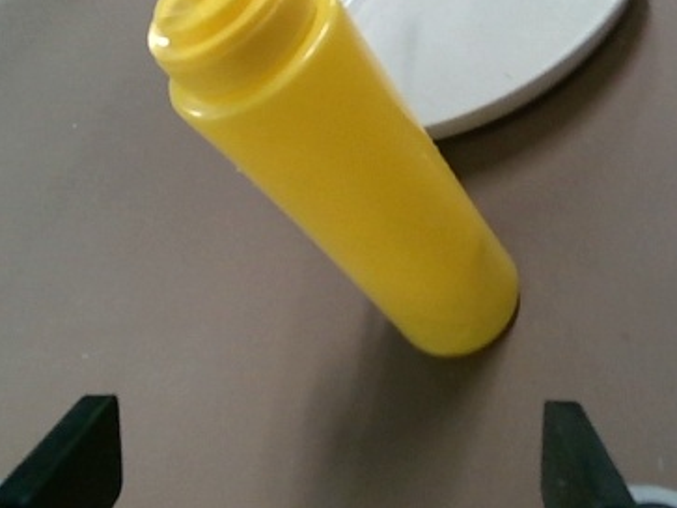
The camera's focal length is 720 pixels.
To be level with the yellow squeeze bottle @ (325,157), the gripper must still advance 0.8cm.
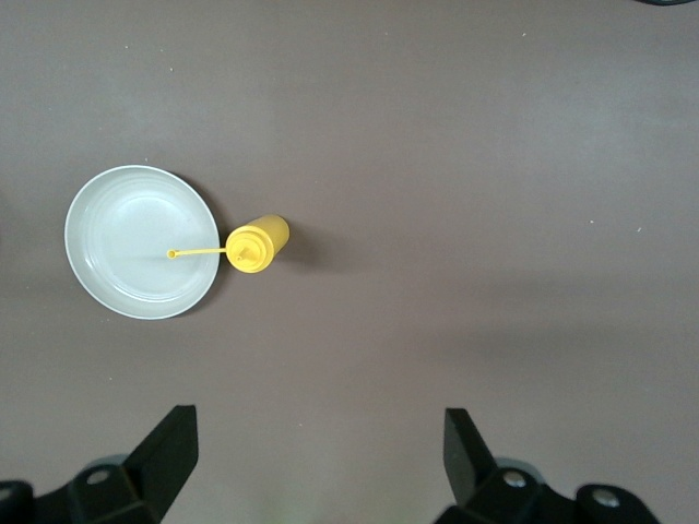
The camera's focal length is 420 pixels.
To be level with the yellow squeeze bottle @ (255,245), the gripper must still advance 24.9cm.
